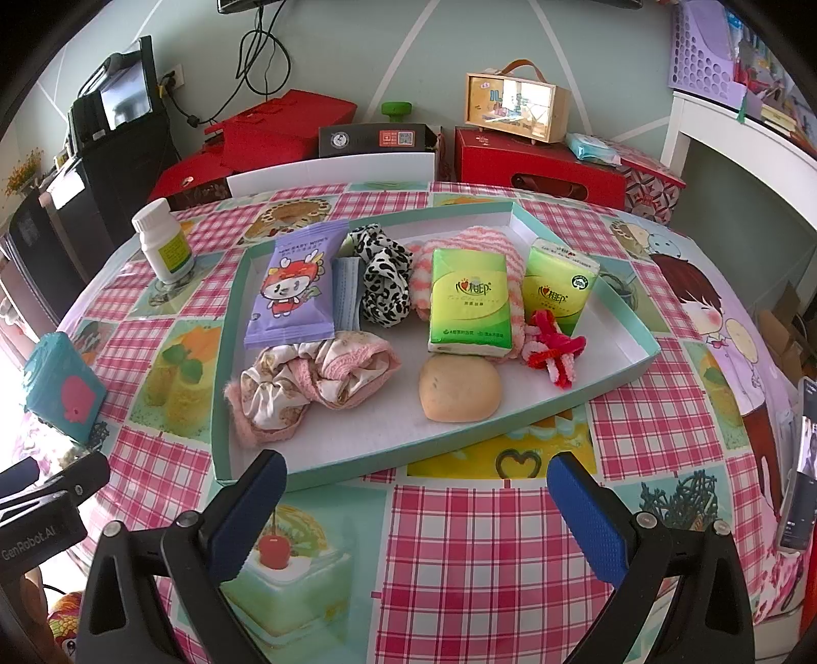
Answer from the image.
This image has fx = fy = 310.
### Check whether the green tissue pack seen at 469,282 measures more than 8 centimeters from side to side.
No

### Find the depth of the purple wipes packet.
17.2 centimeters

